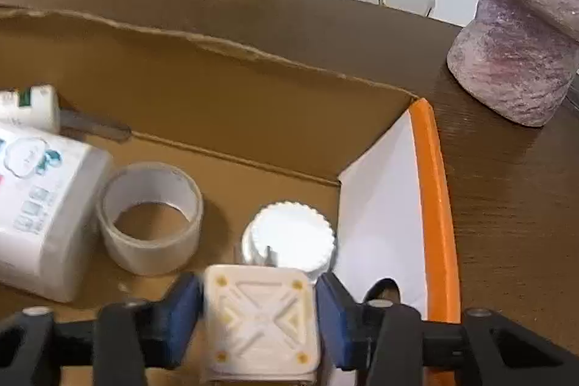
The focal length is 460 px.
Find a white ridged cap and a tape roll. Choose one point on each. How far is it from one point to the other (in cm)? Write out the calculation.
White ridged cap: at (289, 233), depth ~ 19.6 cm
Tape roll: at (150, 218), depth ~ 20.3 cm
Gap in the image plane ~ 6.3 cm
Depth gap = 20.3 - 19.6 = 0.7 cm
Total distance = sqrt(gap in the image plane**2 + depth gap**2) = sqrt(6.3**2 + 0.7**2) = 6.3 cm
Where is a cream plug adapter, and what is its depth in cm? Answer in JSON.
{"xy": [259, 325], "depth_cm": 14.7}
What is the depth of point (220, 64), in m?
0.196
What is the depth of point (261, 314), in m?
0.150
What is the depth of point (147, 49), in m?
0.194
